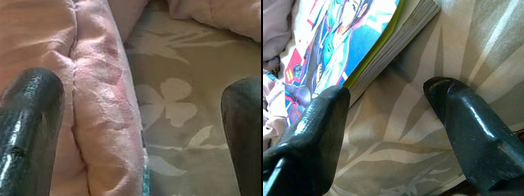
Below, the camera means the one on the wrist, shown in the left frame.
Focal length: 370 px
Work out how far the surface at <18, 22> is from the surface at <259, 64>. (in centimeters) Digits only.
16.6

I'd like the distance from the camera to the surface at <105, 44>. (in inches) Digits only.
7.6

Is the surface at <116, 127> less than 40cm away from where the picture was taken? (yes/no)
Yes

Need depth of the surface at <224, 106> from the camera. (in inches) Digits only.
4.2

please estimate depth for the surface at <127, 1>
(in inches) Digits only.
10.4

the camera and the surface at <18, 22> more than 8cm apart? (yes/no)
Yes

